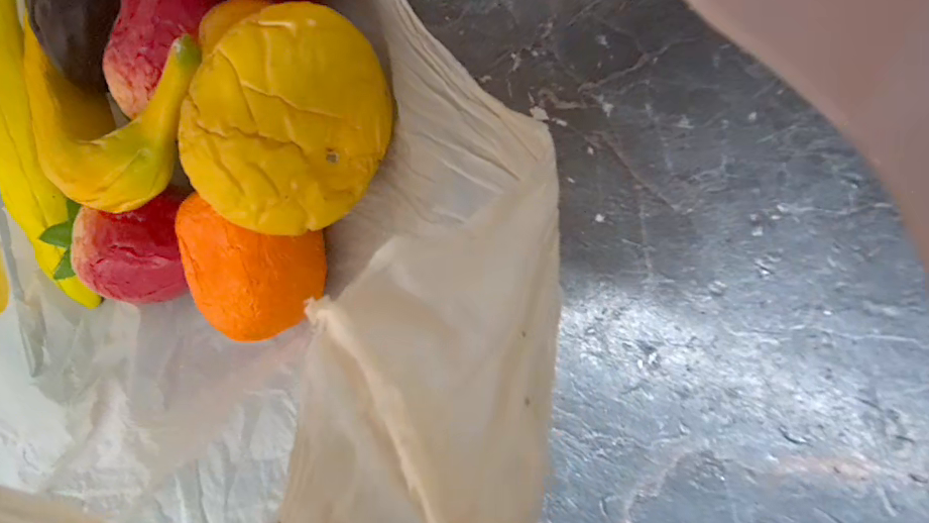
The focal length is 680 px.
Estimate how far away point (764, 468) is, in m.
0.170
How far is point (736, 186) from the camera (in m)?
0.163
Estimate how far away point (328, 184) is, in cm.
20.3
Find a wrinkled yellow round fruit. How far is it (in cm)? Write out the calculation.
Location: (289, 102)
Opposite edges: (236, 223), (340, 15)
Span in pixels = √((340 − 236)² + (223 − 15)²) = 233 px
Real span ≈ 6.6 cm
Distance from the camera = focal length × real span / span in pixels = 680 × 6.6 / 233 = 19.3 cm
